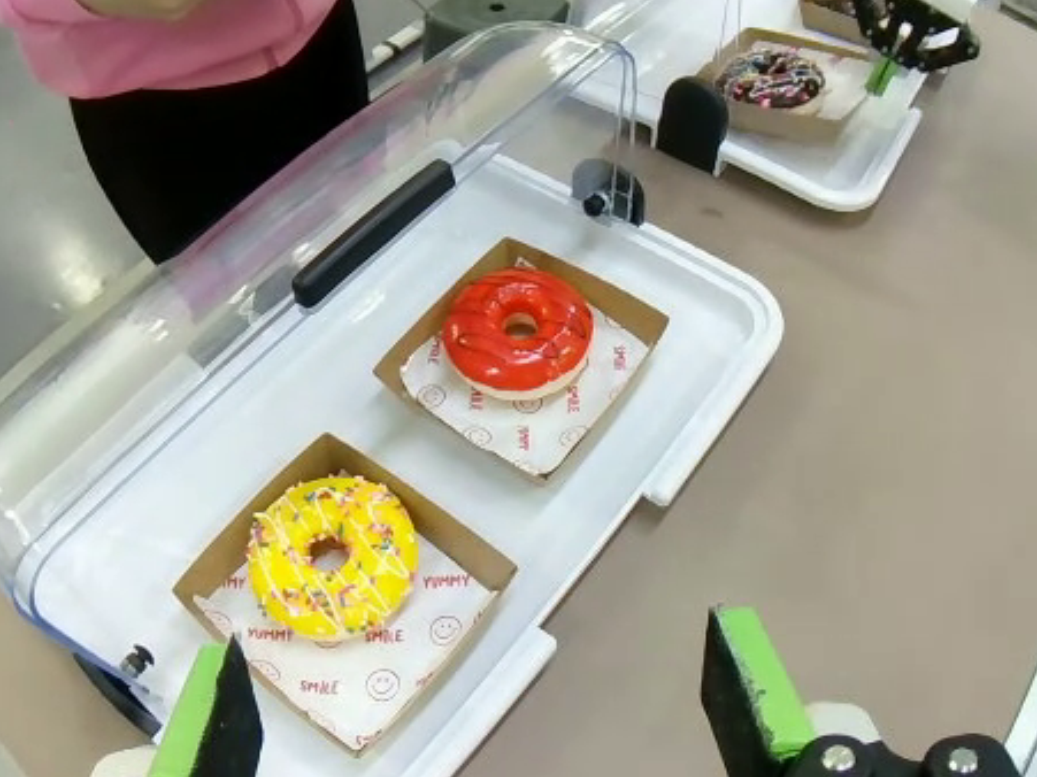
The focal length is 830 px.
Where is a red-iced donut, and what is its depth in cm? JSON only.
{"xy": [518, 325], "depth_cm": 51.9}
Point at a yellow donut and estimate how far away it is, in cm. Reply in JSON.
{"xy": [355, 513], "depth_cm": 44.3}
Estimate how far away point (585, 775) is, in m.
0.395
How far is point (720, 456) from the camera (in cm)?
49.3
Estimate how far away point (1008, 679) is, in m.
0.395
